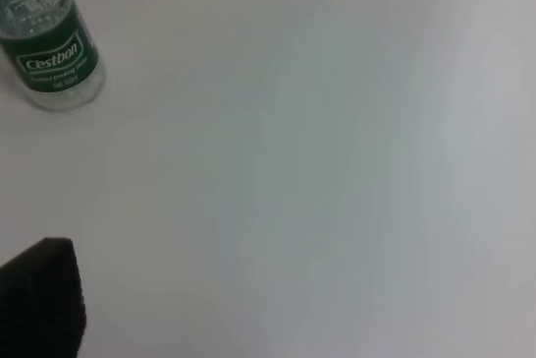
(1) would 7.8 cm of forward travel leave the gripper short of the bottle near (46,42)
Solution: yes
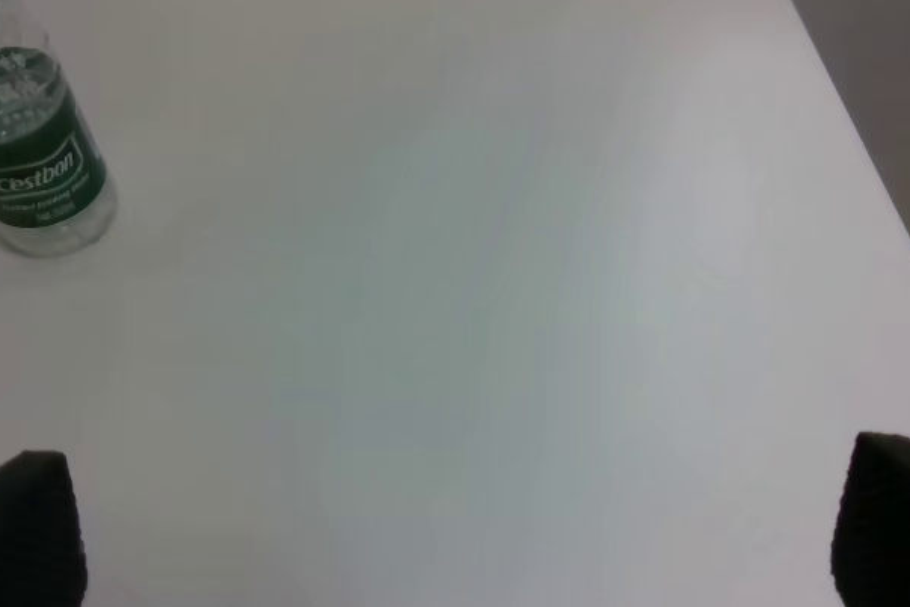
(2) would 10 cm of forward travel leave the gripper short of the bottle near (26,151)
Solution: yes
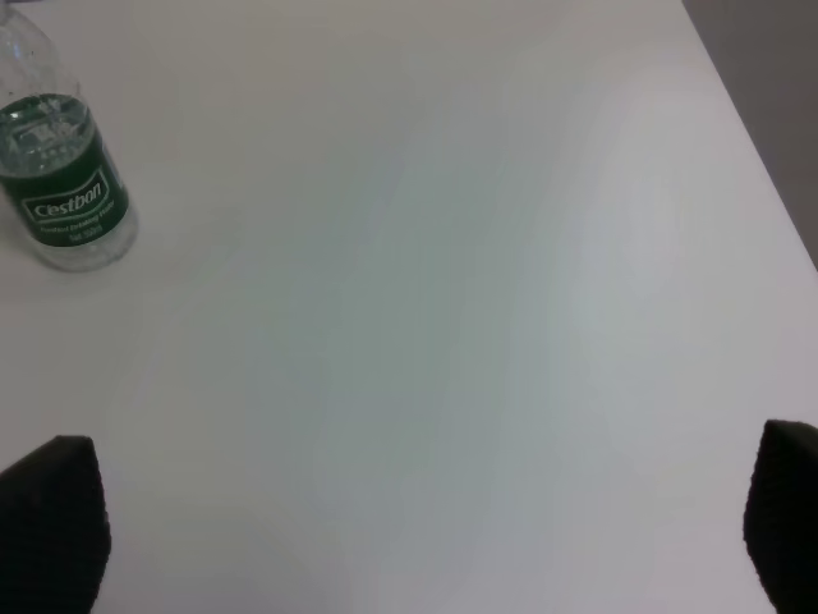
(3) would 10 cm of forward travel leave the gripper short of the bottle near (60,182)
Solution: yes
